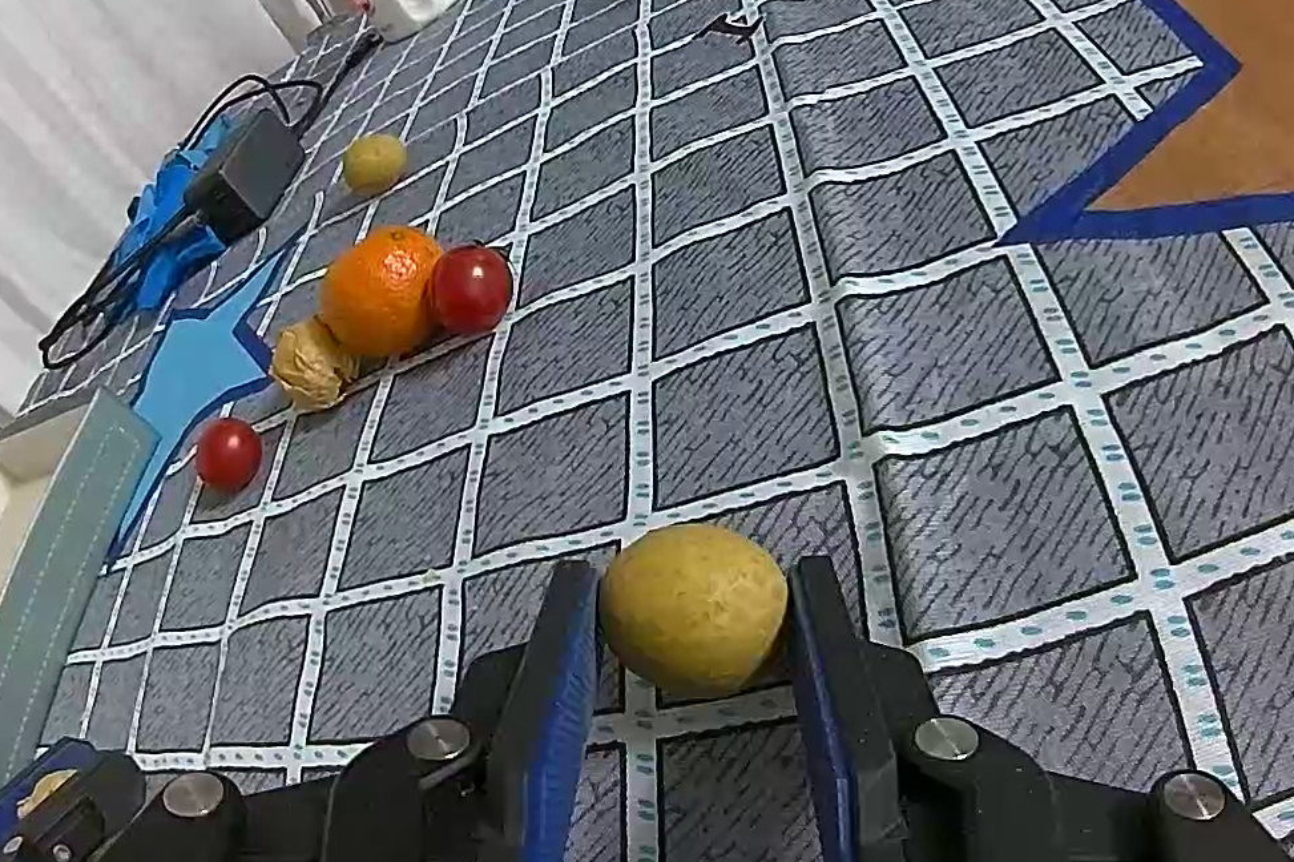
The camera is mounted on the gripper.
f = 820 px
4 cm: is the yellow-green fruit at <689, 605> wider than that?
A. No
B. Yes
A.

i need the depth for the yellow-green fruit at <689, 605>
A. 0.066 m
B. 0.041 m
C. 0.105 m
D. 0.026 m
C.

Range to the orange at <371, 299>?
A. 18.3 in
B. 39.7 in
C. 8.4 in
C.

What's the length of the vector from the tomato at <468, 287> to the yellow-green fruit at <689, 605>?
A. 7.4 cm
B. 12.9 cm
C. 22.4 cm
B.

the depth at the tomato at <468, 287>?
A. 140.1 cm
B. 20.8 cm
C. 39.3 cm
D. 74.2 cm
B.

